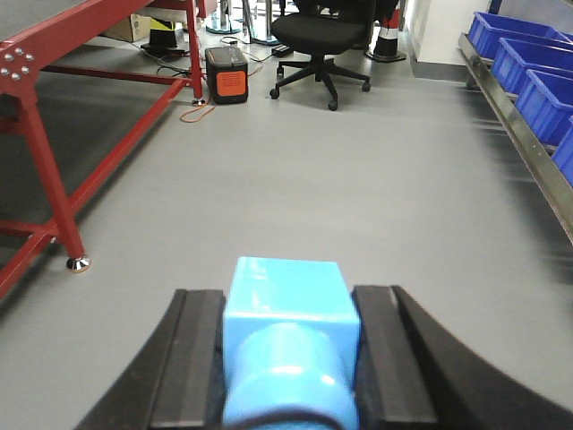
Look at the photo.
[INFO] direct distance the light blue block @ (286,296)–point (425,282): 1.58m.
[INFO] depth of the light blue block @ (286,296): 0.10m.
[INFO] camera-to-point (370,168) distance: 2.13m.
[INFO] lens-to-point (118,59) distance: 3.05m.
